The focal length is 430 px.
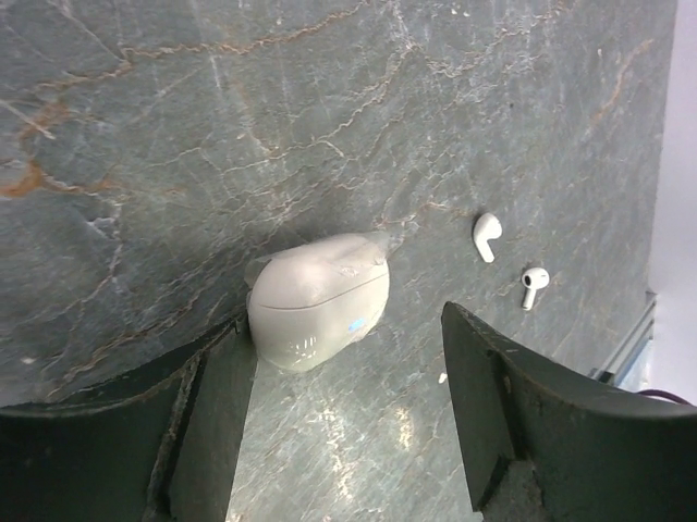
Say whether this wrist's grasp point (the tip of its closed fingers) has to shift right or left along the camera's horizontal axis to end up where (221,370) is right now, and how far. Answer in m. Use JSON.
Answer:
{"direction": "left", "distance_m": 0.033}

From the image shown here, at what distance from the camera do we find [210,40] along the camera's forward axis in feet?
0.418

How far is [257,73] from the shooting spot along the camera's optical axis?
0.140m

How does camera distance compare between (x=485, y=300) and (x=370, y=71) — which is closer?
(x=370, y=71)

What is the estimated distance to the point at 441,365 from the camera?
24.5 centimetres

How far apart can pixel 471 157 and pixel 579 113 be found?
15.7cm

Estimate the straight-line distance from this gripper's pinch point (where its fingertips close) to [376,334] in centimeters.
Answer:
5.6

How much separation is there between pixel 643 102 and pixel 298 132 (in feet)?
1.444

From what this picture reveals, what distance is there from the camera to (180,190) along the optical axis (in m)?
0.128

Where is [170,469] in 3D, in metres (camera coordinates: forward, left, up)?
(0.080, 0.035, -0.039)

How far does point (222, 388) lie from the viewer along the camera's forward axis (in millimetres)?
111

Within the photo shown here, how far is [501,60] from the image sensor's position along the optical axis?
239mm

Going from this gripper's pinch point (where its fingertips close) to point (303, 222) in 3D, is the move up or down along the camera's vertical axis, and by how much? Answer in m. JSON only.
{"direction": "up", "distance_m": 0.034}

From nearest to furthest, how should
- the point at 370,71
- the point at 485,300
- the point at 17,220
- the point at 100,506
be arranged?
the point at 100,506, the point at 17,220, the point at 370,71, the point at 485,300

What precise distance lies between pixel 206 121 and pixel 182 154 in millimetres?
13

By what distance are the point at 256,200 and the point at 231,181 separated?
0.037ft

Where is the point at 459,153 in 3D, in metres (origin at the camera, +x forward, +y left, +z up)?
(0.225, -0.055, 0.057)

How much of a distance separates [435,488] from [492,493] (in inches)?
7.45

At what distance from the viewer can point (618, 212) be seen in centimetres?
43.4

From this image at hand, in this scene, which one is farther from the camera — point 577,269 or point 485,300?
point 577,269

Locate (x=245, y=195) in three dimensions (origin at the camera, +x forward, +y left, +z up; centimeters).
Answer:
(14.4, 3.7, 2.3)

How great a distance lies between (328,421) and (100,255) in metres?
0.118

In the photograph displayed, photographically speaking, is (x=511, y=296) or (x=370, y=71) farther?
(x=511, y=296)

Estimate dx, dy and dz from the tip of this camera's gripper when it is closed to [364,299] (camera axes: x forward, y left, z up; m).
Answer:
(-0.004, -0.005, 0.006)

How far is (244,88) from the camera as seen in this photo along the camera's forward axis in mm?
137

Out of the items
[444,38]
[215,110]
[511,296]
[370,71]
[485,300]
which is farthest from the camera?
[511,296]

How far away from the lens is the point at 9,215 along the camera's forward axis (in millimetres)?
101
